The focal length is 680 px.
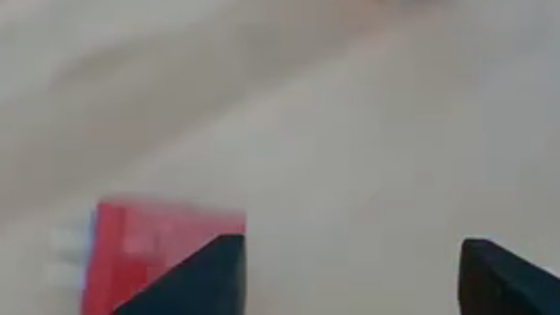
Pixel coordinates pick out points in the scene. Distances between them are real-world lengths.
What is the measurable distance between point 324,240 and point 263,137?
0.056 meters

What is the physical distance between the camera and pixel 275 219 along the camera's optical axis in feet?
1.033

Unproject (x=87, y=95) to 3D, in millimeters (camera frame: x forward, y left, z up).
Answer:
(308, 87, 28)

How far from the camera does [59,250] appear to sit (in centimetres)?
29.3

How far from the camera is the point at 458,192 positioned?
13.23 inches

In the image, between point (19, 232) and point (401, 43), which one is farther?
point (401, 43)

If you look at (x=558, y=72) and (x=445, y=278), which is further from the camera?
(x=558, y=72)

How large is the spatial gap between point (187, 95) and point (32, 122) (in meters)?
0.070

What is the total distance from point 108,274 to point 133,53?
0.380 feet

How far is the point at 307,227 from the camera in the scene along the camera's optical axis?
31.7 cm

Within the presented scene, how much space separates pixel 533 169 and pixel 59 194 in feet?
0.761

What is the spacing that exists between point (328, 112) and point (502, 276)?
244 millimetres

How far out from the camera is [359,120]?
332 mm

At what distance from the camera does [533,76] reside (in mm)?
357

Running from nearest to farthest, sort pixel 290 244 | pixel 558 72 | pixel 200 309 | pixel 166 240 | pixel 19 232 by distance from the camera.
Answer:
pixel 200 309 → pixel 166 240 → pixel 19 232 → pixel 290 244 → pixel 558 72

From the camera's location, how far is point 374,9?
34.5cm

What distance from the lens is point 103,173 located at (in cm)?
30.3

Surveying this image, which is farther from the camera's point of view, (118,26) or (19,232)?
(118,26)

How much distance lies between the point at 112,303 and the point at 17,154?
3.72 inches

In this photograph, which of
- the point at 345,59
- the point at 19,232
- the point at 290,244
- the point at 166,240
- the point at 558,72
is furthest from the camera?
the point at 558,72

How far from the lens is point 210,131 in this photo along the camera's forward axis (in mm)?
316

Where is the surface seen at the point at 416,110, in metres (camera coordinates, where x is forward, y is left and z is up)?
(0.340, -0.068, 0.024)

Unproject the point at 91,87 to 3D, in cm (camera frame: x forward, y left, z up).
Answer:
(30.9, 8.6, 3.2)
